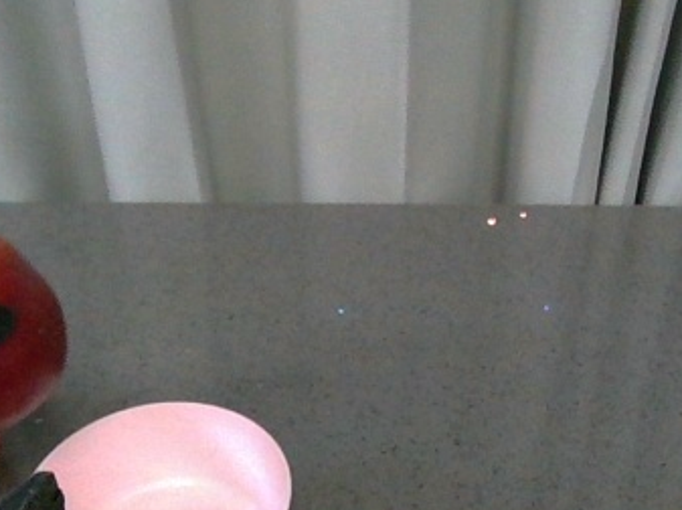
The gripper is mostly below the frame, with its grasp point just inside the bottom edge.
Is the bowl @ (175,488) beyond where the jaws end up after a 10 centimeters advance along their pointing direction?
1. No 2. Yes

2. Yes

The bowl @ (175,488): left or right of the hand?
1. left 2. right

1. left

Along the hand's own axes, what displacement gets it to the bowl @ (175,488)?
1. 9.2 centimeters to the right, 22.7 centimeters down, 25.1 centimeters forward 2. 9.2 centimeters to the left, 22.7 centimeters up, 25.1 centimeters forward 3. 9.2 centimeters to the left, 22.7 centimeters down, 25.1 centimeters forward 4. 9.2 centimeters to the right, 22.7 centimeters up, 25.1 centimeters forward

3. 9.2 centimeters to the left, 22.7 centimeters down, 25.1 centimeters forward

